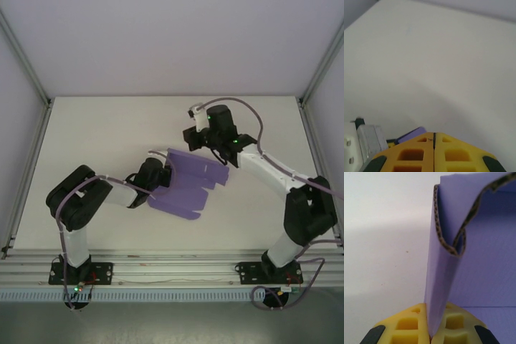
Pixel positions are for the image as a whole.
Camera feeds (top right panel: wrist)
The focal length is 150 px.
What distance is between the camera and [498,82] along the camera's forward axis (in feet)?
1.034

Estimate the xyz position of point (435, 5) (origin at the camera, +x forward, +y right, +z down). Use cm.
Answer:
(51.3, 2.0, -27.8)

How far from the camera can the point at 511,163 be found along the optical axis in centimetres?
23.9

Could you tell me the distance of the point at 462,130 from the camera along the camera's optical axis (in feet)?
0.935

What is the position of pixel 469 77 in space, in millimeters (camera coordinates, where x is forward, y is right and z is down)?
(338, 91, -19)

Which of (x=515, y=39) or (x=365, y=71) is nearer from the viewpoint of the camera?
(x=515, y=39)

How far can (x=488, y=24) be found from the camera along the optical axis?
0.408 metres

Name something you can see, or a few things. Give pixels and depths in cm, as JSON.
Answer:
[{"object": "grey metal block", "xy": [370, 136], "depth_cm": 15.8}]

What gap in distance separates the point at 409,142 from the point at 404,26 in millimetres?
483

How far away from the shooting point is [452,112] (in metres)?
0.308

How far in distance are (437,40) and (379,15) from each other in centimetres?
29.3

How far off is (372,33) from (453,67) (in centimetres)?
33.2

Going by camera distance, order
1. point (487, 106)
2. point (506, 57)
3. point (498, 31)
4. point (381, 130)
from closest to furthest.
point (381, 130)
point (487, 106)
point (506, 57)
point (498, 31)

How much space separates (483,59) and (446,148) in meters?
0.321

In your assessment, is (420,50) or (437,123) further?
(420,50)

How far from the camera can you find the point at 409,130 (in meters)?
0.312

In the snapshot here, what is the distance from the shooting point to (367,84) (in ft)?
1.332

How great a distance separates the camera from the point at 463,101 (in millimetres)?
314
